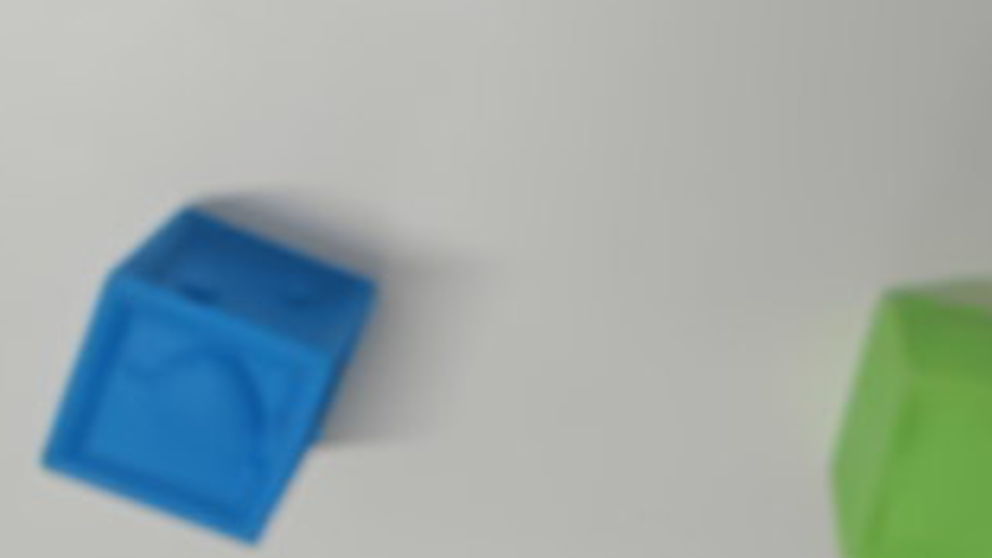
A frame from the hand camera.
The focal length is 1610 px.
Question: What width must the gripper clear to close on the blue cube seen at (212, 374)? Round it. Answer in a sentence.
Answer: I'd put it at 2 inches.

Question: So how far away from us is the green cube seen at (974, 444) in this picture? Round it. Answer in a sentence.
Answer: The camera is 15 inches from the green cube seen at (974, 444).

